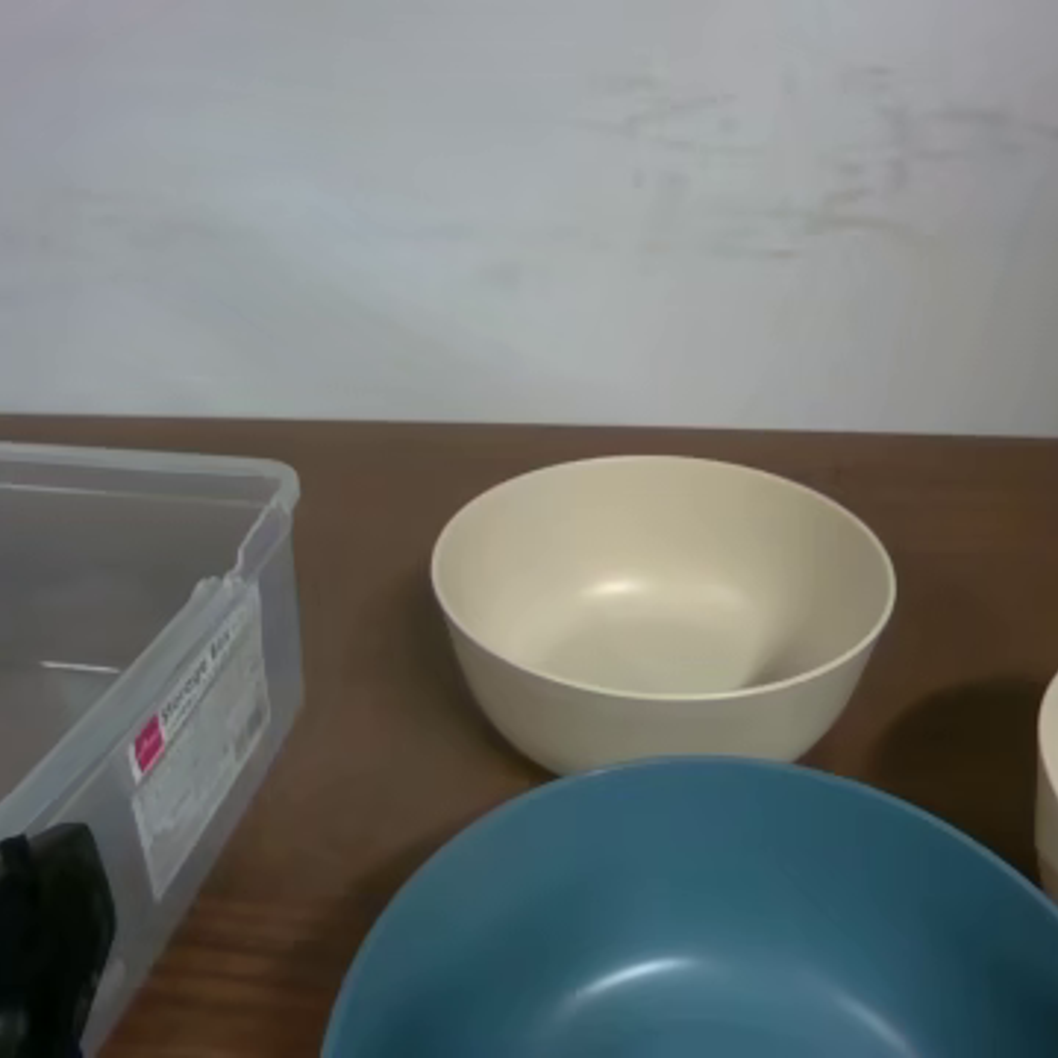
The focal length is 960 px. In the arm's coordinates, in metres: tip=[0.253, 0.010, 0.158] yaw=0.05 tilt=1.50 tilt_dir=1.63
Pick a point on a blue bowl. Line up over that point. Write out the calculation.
Blue bowl: at (703, 906)
Spot straight below the gripper: below the image
Gap right in the image ≈ 0.036 m
Gap up in the image ≈ 0.113 m
Image right, in the arm's axes = (cos(yaw), sin(yaw)) = (cos(0.05), sin(0.05)) = (0.999, 0.050)
Image up, in the arm's axes = (-sin(yaw), cos(yaw)) = (-0.050, 0.999)
Move = gap right * image right + gap up * image up = 0.036 * (0.999, 0.050) + 0.113 * (-0.050, 0.999) = (0.030, 0.115) m
Target = tip + move = (0.253, 0.010) + (0.030, 0.115) = (0.283, 0.125) m
Length of the move = sqrt(0.030^2 + 0.115^2) = 0.119 m
Lined up to begin with (within 0.02 m)? 0.119 >= 0.02, so no
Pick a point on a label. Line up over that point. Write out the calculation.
Label: at (195, 745)
Spot straight below the gripper: below the image
Gap right in the image ≈ -0.112 m
Gap up in the image ≈ 0.146 m
Image right, in the arm's axes = (cos(yaw), sin(yaw)) = (cos(0.05), sin(0.05)) = (0.999, 0.050)
Image up, in the arm's axes = (-sin(yaw), cos(yaw)) = (-0.050, 0.999)
Move = gap right * image right + gap up * image up = -0.112 * (0.999, 0.050) + 0.146 * (-0.050, 0.999) = (-0.119, 0.140) m
Target = tip + move = (0.253, 0.010) + (-0.119, 0.140) = (0.134, 0.150) m
Length of the move = sqrt((-0.119)^2 + 0.140^2) = 0.184 m
Lined up to begin with (within 0.02 m)? 0.184 >= 0.02, so no
